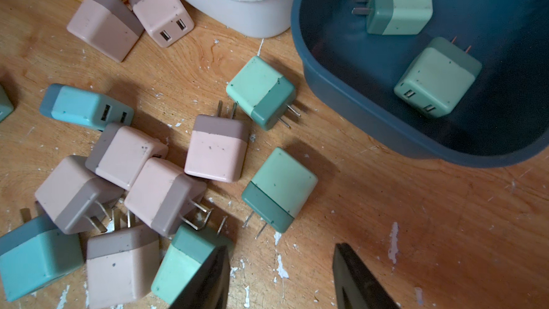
Input: What's the fingertip-to-target distance if the target is the white tub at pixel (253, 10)?
Output: 0.156 metres
Input: Looking at the fingertips, which is closer: the dark blue bin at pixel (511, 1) or the mint green plug at pixel (440, 75)?
Output: the mint green plug
Input: What move do the gripper fingers need, in their own frame, to reach the light blue plug at pixel (82, 107)?
Output: left: 0.154 metres; up: 0.034 metres; forward: 0.089 metres
